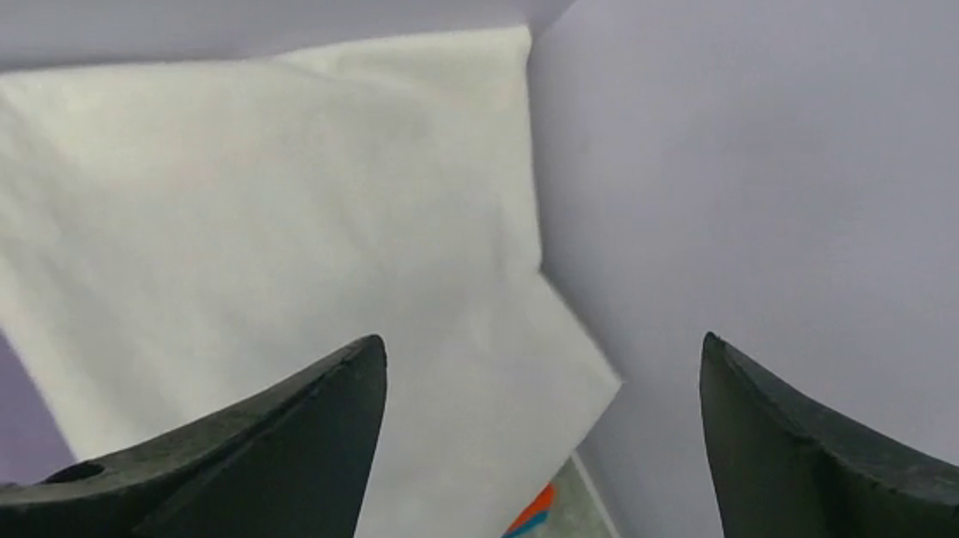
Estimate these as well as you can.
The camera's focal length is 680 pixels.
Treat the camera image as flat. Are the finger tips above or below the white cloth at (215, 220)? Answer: below
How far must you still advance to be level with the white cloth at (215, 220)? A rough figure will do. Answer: 0.09 meters
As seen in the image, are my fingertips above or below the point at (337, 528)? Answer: above
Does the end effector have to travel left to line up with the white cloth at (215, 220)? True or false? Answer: true
